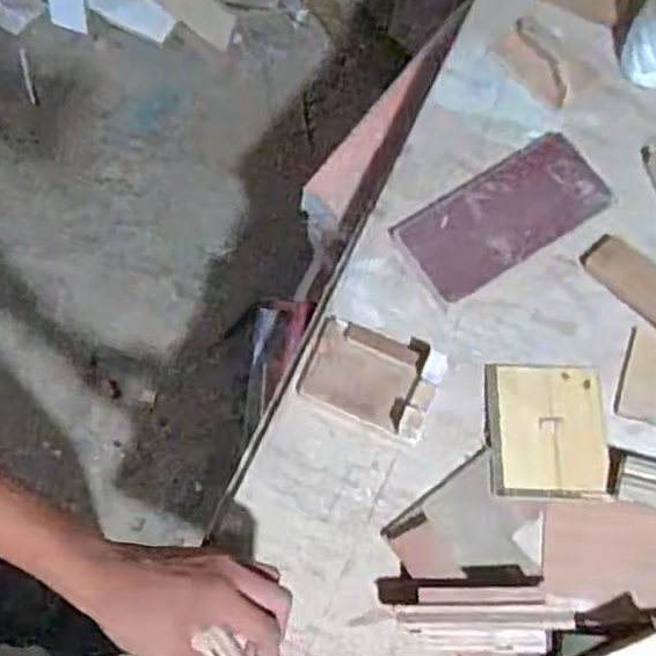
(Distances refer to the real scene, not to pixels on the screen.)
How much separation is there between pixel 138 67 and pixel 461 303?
1276 mm

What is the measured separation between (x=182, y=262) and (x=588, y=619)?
115.7 cm

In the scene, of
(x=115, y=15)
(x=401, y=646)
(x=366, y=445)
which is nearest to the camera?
(x=401, y=646)

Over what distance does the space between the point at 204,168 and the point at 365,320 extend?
1026mm

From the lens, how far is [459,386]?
719 mm

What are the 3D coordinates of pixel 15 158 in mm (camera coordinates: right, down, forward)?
(-676, -362, 1718)

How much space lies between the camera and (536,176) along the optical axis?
76.4 cm

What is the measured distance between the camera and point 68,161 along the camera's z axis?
1.70 m

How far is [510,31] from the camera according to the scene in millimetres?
863

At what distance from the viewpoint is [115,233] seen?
5.385ft

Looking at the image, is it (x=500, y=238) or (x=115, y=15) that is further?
(x=115, y=15)

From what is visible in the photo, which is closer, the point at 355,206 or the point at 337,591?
the point at 337,591

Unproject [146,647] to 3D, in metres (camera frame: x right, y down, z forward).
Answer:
(-0.118, 0.207, 0.483)

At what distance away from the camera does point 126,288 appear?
157.9 cm

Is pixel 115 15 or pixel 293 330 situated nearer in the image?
pixel 293 330

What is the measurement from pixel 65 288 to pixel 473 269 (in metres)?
1.08

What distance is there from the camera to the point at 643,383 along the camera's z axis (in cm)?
71.5

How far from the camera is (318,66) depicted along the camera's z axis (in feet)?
5.72

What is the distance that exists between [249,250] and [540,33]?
832mm

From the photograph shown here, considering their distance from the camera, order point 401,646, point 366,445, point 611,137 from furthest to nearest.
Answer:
point 611,137 → point 366,445 → point 401,646

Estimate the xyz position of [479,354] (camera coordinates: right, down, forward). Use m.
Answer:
(0.139, 0.026, 0.726)

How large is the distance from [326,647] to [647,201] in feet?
1.65

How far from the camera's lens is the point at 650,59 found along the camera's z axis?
31.23 inches
